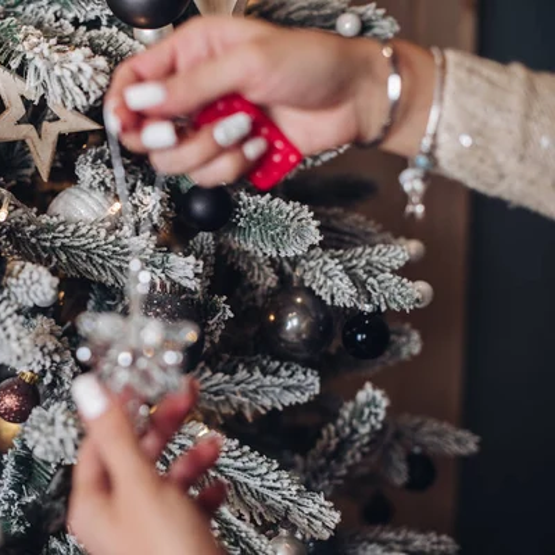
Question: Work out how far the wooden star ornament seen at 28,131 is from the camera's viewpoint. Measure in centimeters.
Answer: Approx. 69.3 centimeters.

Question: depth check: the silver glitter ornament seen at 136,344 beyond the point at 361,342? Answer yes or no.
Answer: No.

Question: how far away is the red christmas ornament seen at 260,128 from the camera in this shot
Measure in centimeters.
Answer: Approx. 63.8 centimeters.

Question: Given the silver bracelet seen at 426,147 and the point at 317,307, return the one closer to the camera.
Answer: The silver bracelet seen at 426,147.

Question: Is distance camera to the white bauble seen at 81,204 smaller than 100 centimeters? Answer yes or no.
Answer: Yes.

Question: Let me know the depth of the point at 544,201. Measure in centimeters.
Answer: Approx. 65.2 centimeters.

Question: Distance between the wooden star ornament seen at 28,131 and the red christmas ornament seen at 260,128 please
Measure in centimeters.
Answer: Approx. 14.7 centimeters.

